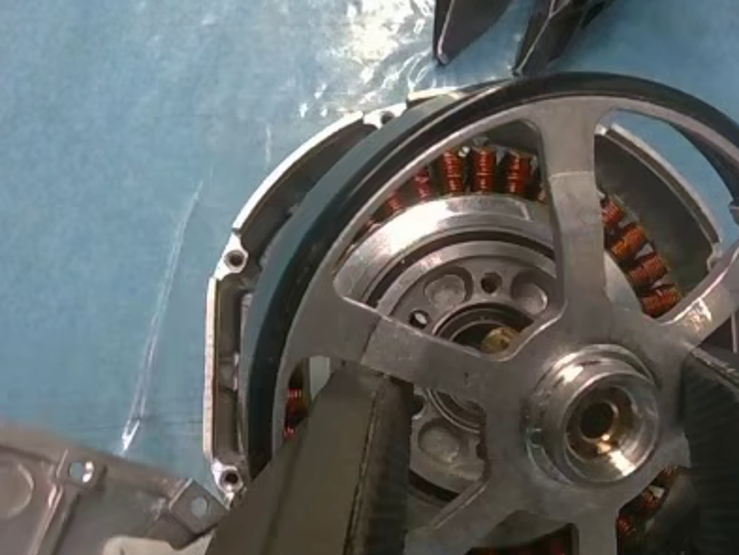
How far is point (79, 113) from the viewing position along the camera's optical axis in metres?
0.234

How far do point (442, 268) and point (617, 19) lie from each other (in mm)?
155

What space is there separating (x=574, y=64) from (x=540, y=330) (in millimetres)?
152

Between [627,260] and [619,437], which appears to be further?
[627,260]

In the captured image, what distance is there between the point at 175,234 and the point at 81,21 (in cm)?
10.2

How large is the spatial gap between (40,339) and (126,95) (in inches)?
3.35

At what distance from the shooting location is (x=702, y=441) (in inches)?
3.38

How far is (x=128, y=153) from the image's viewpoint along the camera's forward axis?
8.74 inches

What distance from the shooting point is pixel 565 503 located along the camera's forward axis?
9.9 cm

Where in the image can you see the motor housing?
(256, 249)

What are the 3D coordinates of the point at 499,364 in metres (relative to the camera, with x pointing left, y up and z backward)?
(-0.017, -0.011, -0.094)

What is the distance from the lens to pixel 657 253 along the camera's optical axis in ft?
0.405

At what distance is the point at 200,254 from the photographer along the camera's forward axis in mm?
199

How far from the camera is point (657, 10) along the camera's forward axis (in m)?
0.233

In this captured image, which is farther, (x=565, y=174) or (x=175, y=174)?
(x=175, y=174)

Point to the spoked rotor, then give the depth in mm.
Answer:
[581, 399], 91 mm

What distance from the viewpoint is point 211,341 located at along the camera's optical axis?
137mm

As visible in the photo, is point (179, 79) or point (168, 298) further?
point (179, 79)

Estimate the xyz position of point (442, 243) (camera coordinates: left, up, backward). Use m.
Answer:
(-0.012, 0.005, -0.118)
